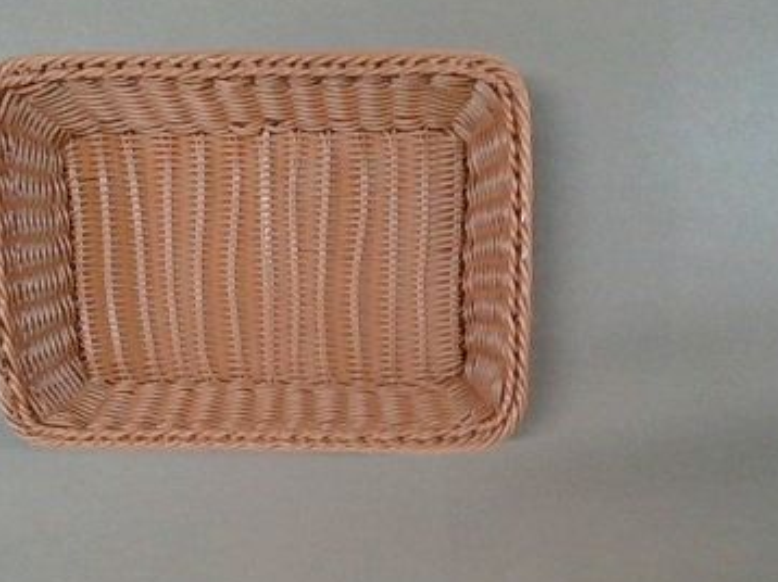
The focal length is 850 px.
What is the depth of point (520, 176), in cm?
51.6
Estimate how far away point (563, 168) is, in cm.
57.6
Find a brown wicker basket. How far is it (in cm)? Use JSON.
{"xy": [14, 207], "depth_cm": 54.1}
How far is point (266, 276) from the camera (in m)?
0.586
